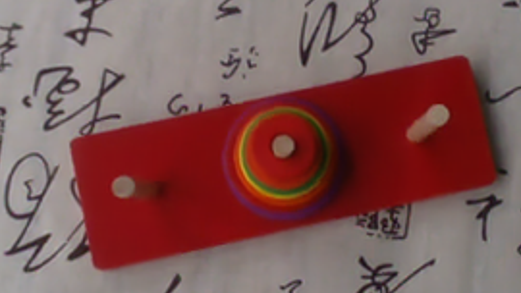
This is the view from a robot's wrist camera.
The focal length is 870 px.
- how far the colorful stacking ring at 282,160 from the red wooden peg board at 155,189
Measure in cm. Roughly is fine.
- 7 cm
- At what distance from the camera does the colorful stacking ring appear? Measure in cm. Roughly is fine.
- 32 cm
